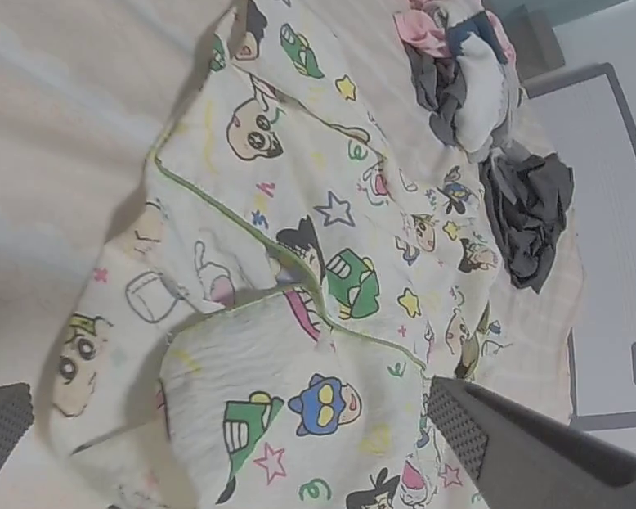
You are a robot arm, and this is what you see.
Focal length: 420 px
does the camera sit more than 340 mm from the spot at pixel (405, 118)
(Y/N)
Y.

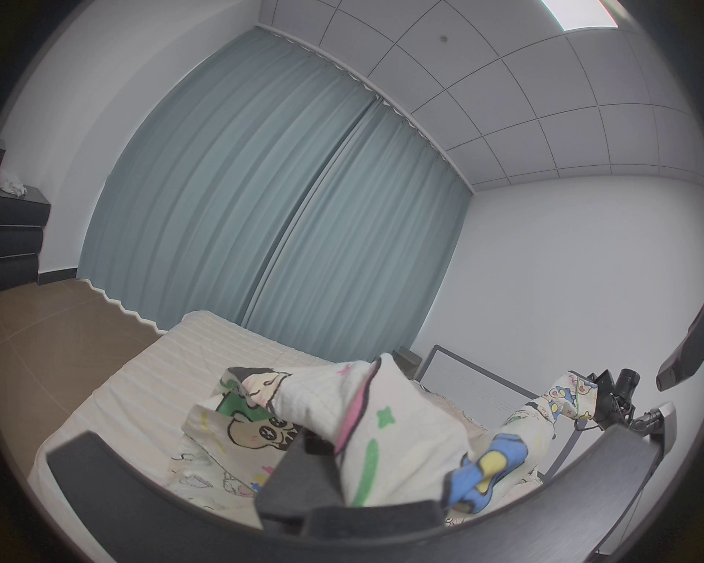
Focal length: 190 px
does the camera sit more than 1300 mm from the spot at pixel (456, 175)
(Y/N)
Y.

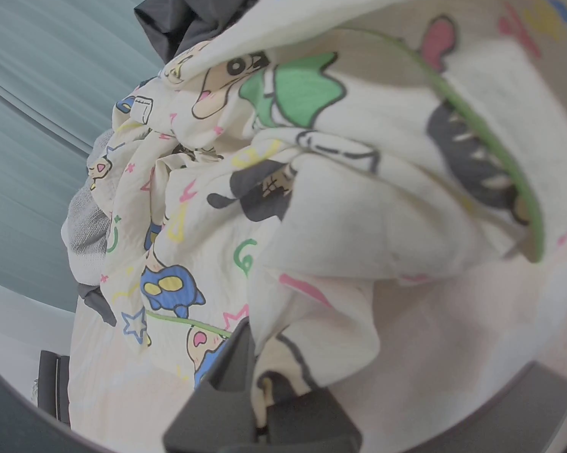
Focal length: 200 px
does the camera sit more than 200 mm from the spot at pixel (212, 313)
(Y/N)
N.

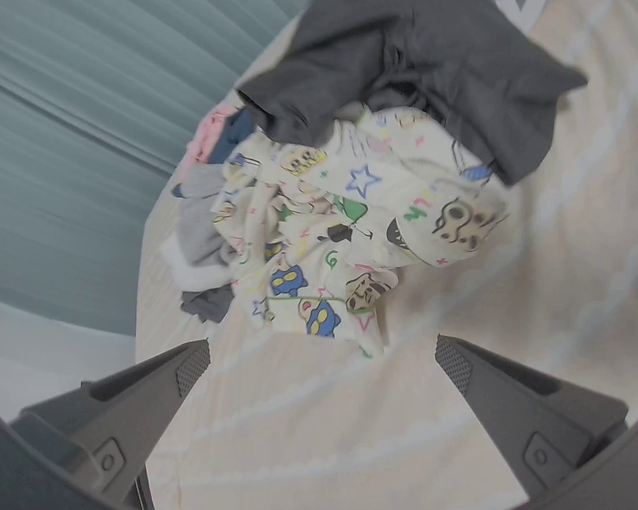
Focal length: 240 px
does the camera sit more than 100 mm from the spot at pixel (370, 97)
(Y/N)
Y.

